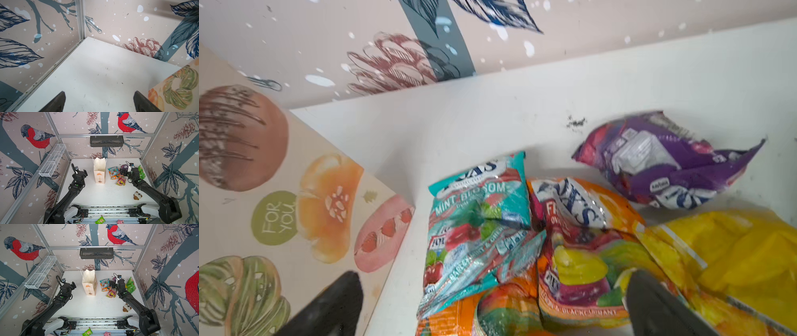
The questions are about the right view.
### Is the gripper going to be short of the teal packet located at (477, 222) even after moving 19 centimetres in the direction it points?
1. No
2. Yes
1.

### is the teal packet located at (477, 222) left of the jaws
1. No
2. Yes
2.

